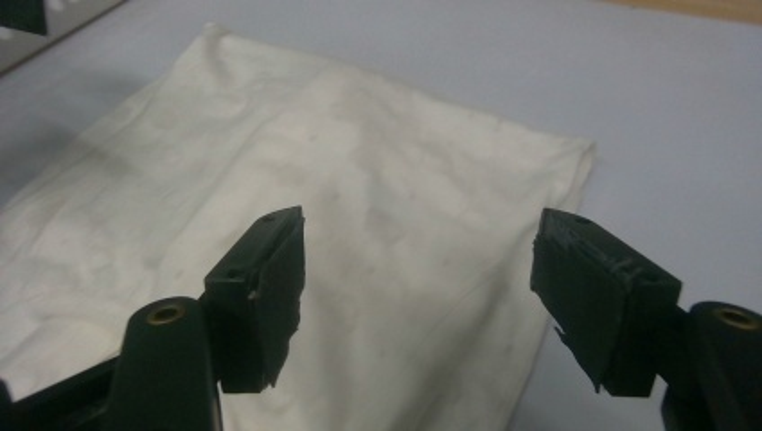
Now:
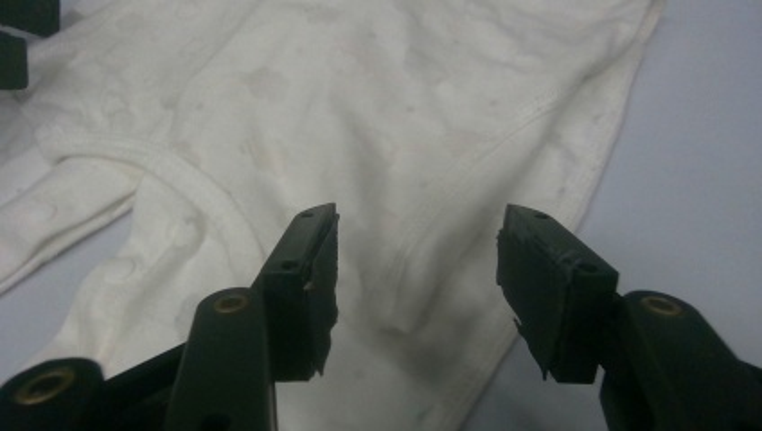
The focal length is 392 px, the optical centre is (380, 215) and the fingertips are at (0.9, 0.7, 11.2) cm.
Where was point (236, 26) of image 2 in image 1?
[212, 180]
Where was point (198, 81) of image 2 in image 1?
[178, 246]
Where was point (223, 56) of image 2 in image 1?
[202, 219]
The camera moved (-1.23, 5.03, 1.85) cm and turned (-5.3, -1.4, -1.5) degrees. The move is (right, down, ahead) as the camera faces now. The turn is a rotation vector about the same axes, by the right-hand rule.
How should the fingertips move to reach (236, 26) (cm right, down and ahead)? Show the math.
In image 1: (212, 180)
Lens distortion: small
Without the rotation = (212, 180) rotated by (5.3, 1.4, 1.5) degrees = (223, 139)
Parallax in y = 139 − 26 = 113 px
Pixels from centre = 139 − 215 = -76 px
Depth = (focal length × move down − pixels from centre × move ahead) / parallax = (392 × 5.03 − (-76) × 1.85) / 113 = (1971.76 − (-140.6)) / 113 = 2112.36 / 113 = 18.7 cm
Right of the camera = (x − centre x) × depth / focal length = (236 − 380) × 18.7 / 392 = -6.9 cm
Down from the camera = (y − centre y) × depth / focal length = (26 − 215) × 18.7 / 392 = -9.0 cm
Offset = (right, down, depth) − fingertips = (-6.9, -9.0, 18.7) − (0.9, 0.7, 11.2) = (-7.8, -9.7, 7.5) cm
Between the fingers? no
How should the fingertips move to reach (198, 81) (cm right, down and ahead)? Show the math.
In image 1: (178, 246)
Lens distortion: small
Without the rotation = (178, 246) rotated by (5.3, 1.4, 1.5) degrees = (190, 204)
Parallax in y = 204 − 81 = 123 px
Pixels from centre = 204 − 215 = -11 px
Depth = (focal length × move down − pixels from centre × move ahead) / parallax = (392 × 5.03 − (-11) × 1.85) / 123 = (1971.76 − (-20.35)) / 123 = 1992.11 / 123 = 16.2 cm
Right of the camera = (x − centre x) × depth / focal length = (198 − 380) × 16.2 / 392 = -7.5 cm
Down from the camera = (y − centre y) × depth / focal length = (81 − 215) × 16.2 / 392 = -5.5 cm
Offset = (right, down, depth) − fingertips = (-7.5, -5.5, 16.2) − (0.9, 0.7, 11.2) = (-8.4, -6.2, 5.0) cm
Between the fingers? no
